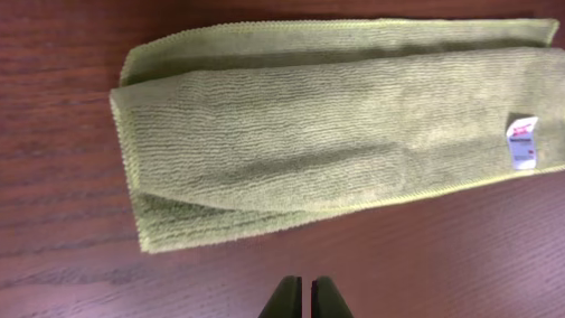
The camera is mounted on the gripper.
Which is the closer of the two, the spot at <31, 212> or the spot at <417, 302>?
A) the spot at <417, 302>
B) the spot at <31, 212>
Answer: B) the spot at <31, 212>
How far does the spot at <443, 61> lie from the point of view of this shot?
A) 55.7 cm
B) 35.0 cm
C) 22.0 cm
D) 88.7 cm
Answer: C) 22.0 cm
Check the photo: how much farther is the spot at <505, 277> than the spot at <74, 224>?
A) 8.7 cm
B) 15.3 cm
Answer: A) 8.7 cm
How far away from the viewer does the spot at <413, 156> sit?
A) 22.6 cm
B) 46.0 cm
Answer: A) 22.6 cm
